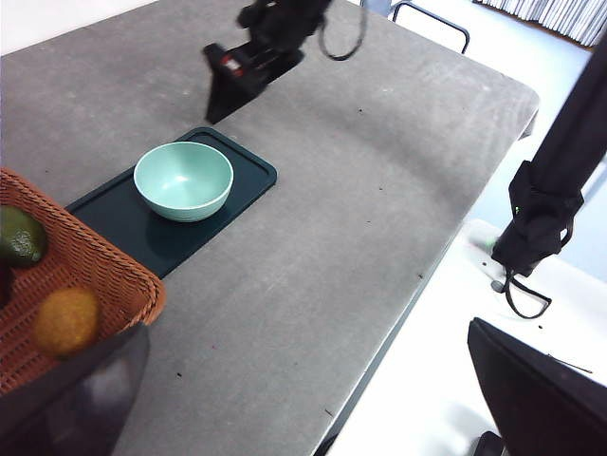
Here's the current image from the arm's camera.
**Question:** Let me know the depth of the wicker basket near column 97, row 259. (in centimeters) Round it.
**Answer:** ~47 cm.

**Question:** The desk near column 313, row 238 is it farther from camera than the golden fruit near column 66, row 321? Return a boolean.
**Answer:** True

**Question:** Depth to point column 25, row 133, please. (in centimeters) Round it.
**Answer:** ~63 cm.

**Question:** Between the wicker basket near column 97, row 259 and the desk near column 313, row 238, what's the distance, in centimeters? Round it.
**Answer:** ~26 cm.

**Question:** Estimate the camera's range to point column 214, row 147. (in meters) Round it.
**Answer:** ~0.67 m.

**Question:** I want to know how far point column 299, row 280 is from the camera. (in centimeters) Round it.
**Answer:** ~54 cm.

